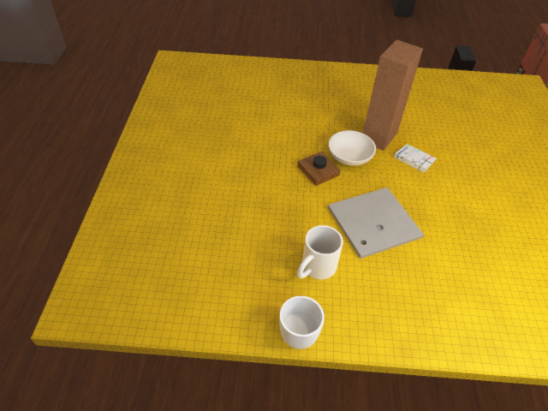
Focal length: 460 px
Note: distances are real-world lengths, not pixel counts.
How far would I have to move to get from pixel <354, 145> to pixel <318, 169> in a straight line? 0.137 metres.
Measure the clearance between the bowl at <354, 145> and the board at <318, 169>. 0.010 metres.
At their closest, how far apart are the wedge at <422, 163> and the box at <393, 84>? 0.031 metres.
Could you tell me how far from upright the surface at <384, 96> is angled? 0 deg.
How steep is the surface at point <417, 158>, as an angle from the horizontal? 11 deg.
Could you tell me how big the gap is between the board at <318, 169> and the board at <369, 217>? 0.068 metres.
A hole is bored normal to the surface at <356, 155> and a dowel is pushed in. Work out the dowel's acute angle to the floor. 89 deg.
